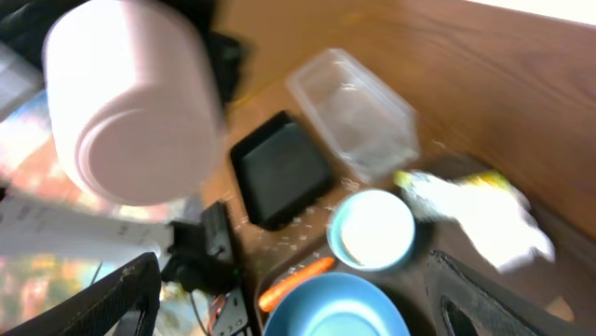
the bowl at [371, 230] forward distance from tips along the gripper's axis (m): 0.31
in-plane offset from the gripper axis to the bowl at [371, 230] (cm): right 11 / down 21
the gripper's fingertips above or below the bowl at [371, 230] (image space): below
